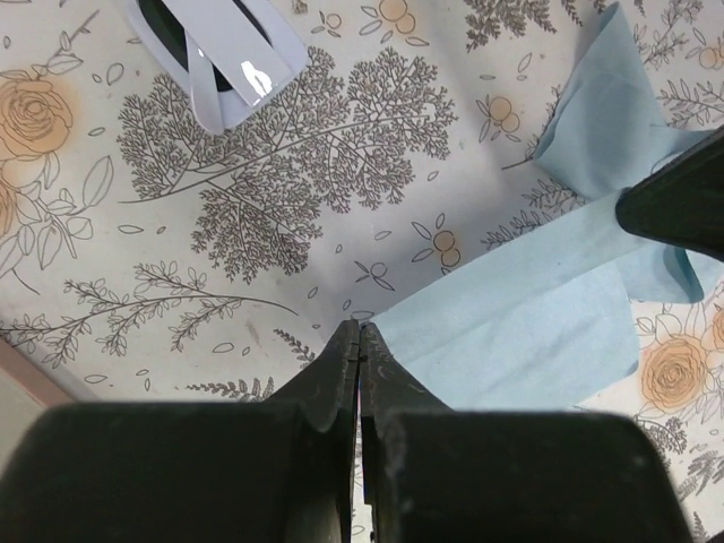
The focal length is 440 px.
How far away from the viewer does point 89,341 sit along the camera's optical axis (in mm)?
174

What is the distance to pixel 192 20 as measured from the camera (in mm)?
142

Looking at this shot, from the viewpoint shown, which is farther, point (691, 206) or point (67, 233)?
point (67, 233)

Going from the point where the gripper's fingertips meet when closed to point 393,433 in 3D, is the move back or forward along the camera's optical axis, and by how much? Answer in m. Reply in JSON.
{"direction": "back", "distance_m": 0.116}

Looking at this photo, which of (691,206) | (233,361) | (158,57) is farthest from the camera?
(233,361)

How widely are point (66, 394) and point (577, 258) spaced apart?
0.694ft

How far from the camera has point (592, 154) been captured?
0.192 metres

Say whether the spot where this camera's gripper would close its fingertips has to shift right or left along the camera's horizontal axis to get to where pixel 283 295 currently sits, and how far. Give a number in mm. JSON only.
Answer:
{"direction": "left", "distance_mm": 32}

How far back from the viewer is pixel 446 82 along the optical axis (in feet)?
0.598

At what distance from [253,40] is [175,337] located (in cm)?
11.7

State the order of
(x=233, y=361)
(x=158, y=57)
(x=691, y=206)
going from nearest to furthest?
(x=691, y=206) < (x=158, y=57) < (x=233, y=361)

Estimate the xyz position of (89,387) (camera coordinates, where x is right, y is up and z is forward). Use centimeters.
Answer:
(-11.1, -4.5, 17.7)

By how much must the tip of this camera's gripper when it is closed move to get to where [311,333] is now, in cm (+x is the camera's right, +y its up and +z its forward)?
(-2.0, -0.5, 4.0)

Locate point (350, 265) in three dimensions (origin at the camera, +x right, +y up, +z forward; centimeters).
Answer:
(-0.6, 0.4, 18.8)

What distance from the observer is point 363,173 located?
18.3 cm

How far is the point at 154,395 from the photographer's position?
0.597ft

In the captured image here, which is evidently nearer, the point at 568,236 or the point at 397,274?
the point at 568,236

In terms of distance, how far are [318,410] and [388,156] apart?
130 millimetres

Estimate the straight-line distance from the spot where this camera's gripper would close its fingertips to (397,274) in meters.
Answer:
0.050

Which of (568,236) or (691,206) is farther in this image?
(568,236)

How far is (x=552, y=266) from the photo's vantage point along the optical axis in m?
0.174

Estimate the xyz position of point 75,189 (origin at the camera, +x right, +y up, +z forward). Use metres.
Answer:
(-0.109, 0.032, 0.164)

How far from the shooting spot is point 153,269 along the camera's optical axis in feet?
0.571

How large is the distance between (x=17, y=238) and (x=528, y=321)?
21.2 cm

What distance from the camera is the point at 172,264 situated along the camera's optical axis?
0.574ft

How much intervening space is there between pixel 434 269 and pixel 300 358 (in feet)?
0.230

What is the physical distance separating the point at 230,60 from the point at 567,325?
0.592 feet
